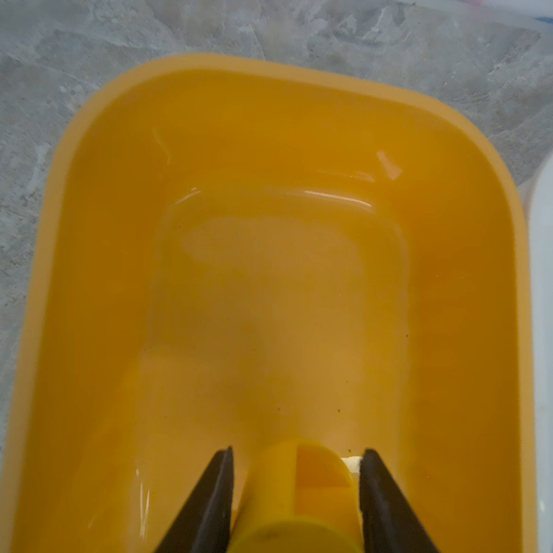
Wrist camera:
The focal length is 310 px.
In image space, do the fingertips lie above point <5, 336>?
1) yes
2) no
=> 2
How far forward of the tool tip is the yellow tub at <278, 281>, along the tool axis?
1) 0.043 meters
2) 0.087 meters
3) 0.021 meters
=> 2
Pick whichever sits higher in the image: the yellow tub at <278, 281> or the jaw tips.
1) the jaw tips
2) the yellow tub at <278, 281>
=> 2
